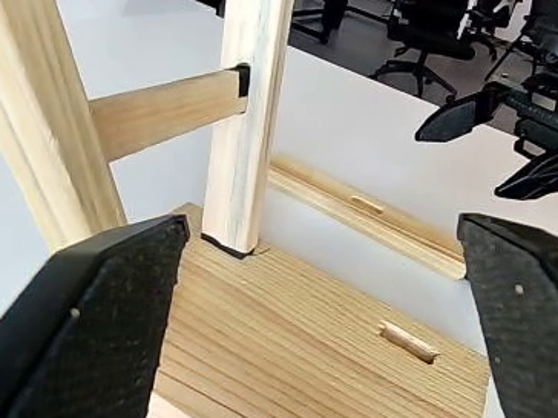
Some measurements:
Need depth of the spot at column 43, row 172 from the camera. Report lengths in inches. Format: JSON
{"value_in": 6.8}
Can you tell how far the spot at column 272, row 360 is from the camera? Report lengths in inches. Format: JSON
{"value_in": 10.0}
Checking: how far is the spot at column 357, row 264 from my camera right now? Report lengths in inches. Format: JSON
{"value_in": 15.0}
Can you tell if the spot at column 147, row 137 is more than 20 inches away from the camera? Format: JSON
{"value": false}
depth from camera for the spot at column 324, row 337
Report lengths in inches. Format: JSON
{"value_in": 10.8}
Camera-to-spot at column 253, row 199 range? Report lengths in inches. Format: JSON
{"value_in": 11.8}
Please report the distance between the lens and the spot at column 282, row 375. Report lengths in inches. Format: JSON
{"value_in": 9.7}
